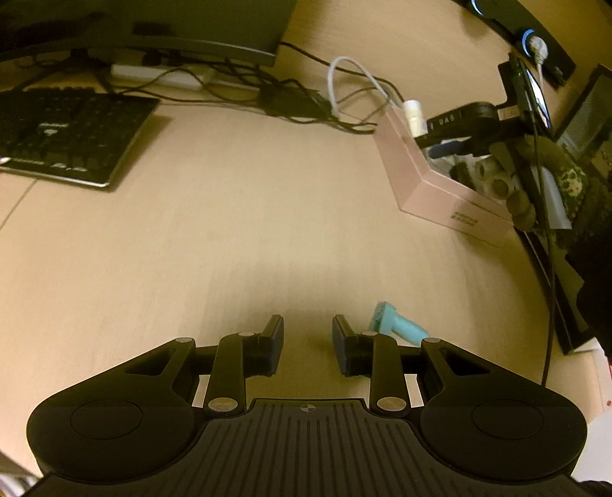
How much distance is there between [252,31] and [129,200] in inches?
9.32

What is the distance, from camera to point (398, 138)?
380mm

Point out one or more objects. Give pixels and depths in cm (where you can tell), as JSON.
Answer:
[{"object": "black keyboard", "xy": [72, 137], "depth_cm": 20.1}, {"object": "pink box", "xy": [432, 187], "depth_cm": 31.8}, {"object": "white-capped tube", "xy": [415, 116]}]

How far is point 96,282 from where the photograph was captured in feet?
0.558

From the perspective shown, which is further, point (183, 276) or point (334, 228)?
point (334, 228)

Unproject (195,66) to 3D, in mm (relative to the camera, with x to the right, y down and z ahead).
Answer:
(-179, -303, 373)

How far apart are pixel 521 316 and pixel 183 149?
1.579 feet

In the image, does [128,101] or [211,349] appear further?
[128,101]

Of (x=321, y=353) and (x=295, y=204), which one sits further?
(x=295, y=204)

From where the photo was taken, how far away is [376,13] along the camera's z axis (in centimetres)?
33.5

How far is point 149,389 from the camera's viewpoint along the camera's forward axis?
6.2 centimetres

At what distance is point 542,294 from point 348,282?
40.0cm

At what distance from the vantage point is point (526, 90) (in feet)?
0.591

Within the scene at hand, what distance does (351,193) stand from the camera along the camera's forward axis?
335mm

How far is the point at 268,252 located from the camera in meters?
0.241

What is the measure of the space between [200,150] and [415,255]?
0.268 m

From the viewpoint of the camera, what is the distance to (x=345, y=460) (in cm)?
4.6

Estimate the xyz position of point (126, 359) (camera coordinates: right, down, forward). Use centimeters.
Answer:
(-11.4, 6.8, 14.9)
